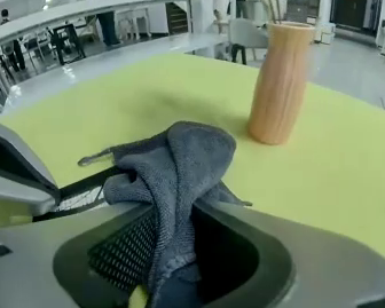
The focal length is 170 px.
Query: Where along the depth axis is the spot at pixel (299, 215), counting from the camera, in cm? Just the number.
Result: 15.0
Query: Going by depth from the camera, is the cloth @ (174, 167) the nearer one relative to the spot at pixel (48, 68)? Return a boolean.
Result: true
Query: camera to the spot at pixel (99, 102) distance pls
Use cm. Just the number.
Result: 31.2
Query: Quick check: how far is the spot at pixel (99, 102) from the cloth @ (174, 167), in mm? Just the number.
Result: 291
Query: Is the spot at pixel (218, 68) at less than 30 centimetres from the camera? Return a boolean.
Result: false
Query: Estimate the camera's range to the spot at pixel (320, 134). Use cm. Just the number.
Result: 21.7
